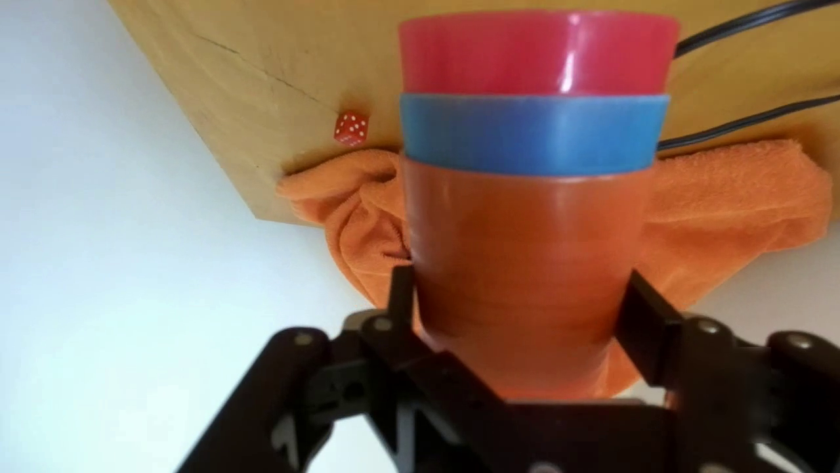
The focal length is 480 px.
depth at the orange cup @ (523,240)	12 centimetres.
the blue cup @ (520,135) estimated length	6 centimetres.
